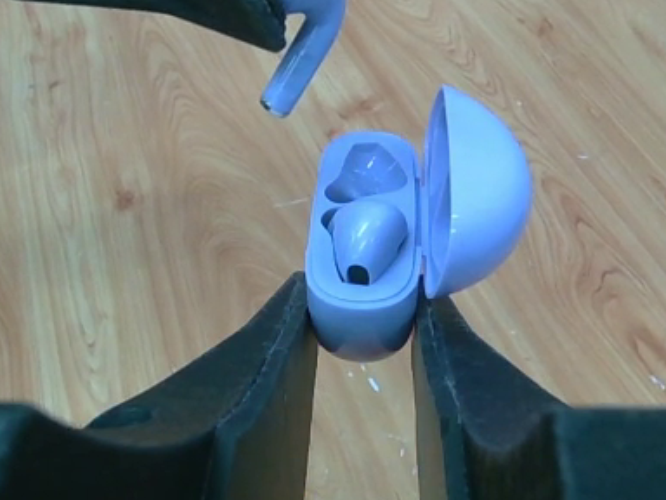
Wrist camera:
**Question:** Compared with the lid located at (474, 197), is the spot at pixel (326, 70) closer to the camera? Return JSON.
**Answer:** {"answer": false}

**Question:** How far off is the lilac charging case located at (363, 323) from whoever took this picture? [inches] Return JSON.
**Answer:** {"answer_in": 4.6}

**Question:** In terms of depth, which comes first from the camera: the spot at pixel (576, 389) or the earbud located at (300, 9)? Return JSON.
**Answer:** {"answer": "earbud located at (300, 9)"}

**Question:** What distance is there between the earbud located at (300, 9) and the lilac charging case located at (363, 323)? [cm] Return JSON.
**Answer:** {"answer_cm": 5.3}

